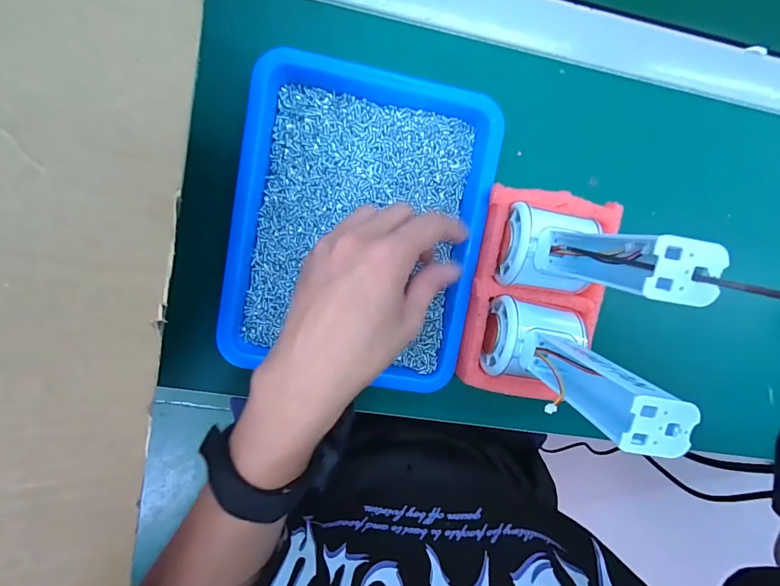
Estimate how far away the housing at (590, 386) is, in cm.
21.7
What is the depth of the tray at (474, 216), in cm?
28.5
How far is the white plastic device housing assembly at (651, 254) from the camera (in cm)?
21.5
